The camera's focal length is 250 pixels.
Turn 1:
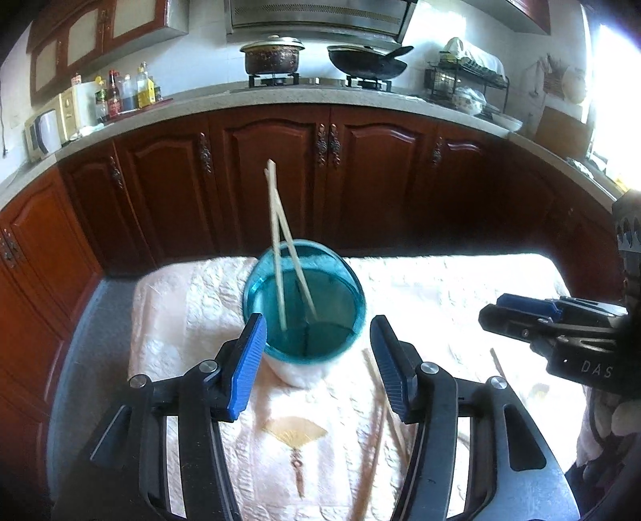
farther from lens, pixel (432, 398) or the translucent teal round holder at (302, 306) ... translucent teal round holder at (302, 306)
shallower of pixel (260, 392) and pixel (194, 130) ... pixel (260, 392)
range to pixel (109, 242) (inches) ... 35
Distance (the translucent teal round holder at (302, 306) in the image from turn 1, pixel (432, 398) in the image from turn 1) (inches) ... 9
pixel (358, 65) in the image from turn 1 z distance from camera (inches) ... 29
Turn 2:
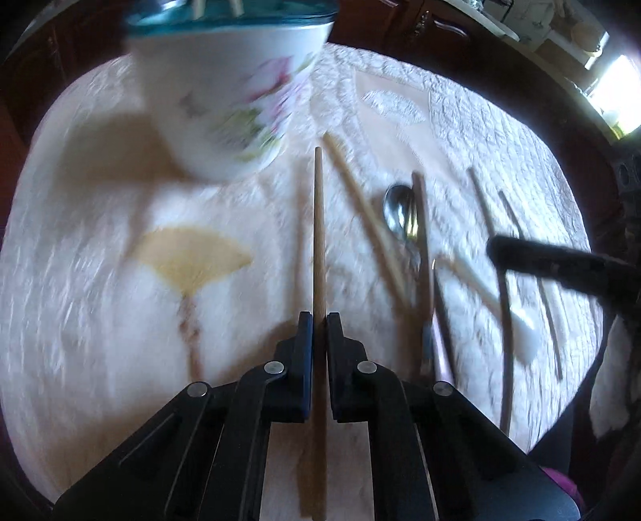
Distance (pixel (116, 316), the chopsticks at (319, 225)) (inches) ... 5
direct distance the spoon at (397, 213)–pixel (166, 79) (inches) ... 6
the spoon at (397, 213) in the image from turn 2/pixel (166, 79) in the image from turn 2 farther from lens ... spoon at (397, 213) in the image from turn 2
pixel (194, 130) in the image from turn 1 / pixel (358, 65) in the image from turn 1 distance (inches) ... 26
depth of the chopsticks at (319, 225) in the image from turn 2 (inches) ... 6
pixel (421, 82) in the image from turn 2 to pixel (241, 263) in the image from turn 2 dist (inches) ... 11
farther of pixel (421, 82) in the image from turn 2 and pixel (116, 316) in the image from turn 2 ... pixel (421, 82) in the image from turn 2
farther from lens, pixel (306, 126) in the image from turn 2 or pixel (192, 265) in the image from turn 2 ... pixel (306, 126) in the image from turn 2
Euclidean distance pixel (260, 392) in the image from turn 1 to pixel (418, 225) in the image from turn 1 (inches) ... 39
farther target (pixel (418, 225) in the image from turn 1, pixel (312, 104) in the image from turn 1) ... pixel (418, 225) in the image from turn 1
